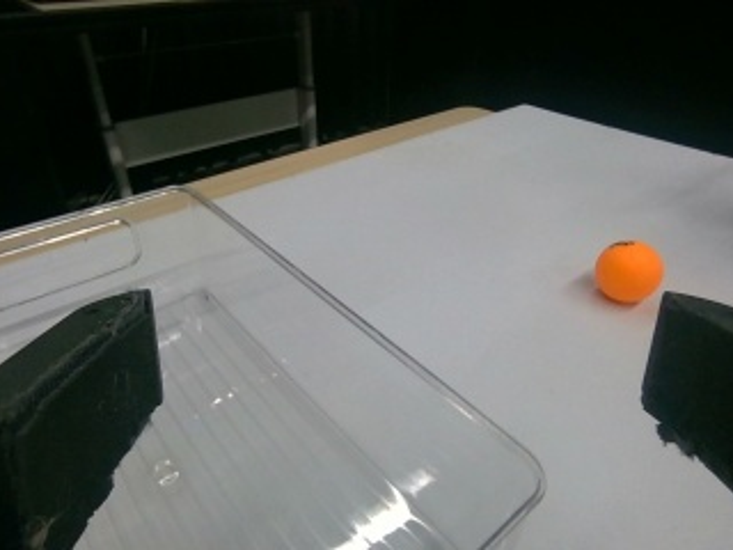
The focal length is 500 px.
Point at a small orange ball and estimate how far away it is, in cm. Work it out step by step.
Pixel: (628, 271)
Edge pixels: (629, 241), (629, 303)
Size in pixels = 303 - 241 = 62 px
Real size: about 4.0 cm
Depth = focal length * real size / size in pixels = 500 * 4.0 / 62 = 32.3 cm
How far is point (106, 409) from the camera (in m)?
0.07
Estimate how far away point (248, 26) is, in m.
1.77
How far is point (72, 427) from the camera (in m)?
0.06
